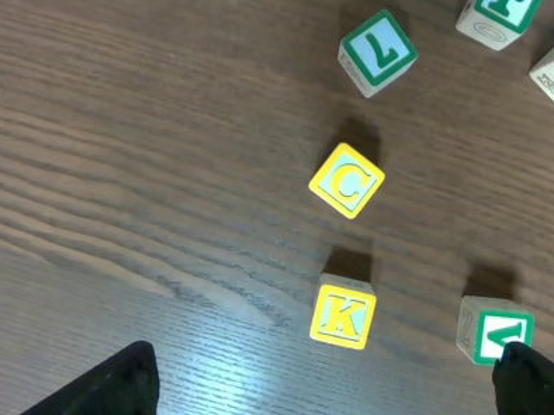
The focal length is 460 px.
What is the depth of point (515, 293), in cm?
27.3
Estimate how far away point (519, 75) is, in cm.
26.7
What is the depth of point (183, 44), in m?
0.26
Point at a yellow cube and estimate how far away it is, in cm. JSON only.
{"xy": [345, 183], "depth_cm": 23.8}
